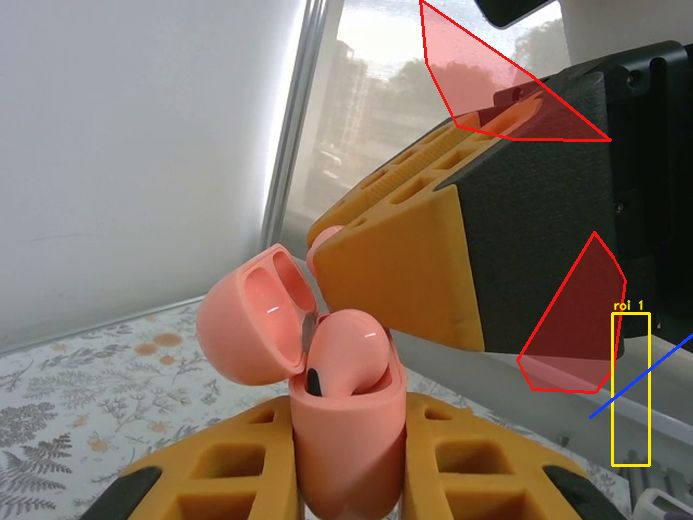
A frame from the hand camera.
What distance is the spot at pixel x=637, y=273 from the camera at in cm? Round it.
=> 10
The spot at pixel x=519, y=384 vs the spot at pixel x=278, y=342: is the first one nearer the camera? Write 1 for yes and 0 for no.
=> 0
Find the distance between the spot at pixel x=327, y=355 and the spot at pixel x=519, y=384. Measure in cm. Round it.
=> 77
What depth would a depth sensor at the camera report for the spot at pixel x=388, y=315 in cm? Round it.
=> 10
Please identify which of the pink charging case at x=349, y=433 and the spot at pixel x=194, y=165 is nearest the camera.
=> pink charging case at x=349, y=433
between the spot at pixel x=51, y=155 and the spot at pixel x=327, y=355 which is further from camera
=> spot at pixel x=51, y=155
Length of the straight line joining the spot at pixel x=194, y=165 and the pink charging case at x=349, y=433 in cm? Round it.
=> 73
